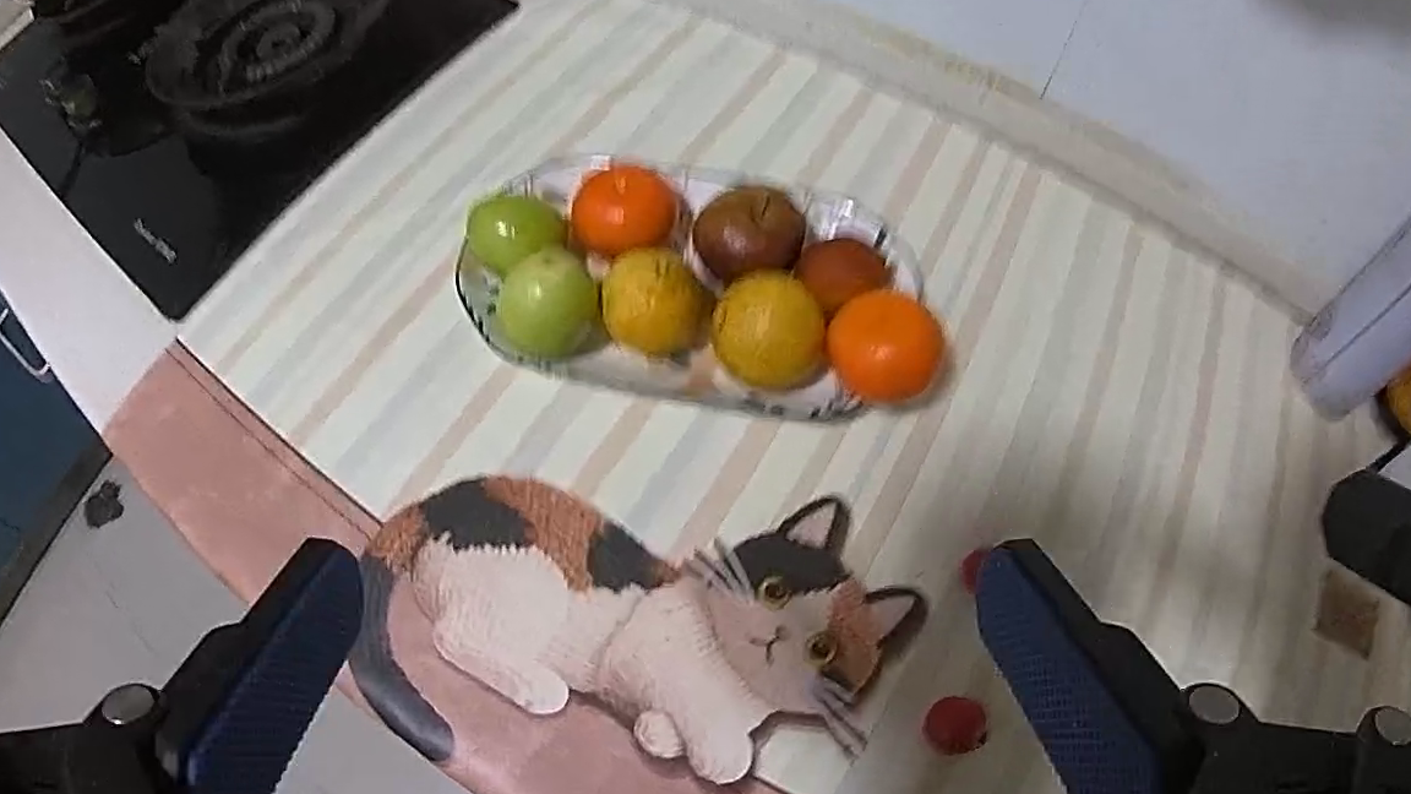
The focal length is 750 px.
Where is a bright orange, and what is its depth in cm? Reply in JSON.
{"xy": [884, 347], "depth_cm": 36.3}
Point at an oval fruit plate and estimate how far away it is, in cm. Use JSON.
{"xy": [888, 259], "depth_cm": 44.8}
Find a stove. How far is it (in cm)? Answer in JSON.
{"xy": [257, 69], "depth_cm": 55.4}
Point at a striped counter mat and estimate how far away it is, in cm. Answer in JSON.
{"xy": [1090, 277], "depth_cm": 47.5}
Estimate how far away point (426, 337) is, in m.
0.447
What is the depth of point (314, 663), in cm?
8.7
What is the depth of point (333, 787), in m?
0.925
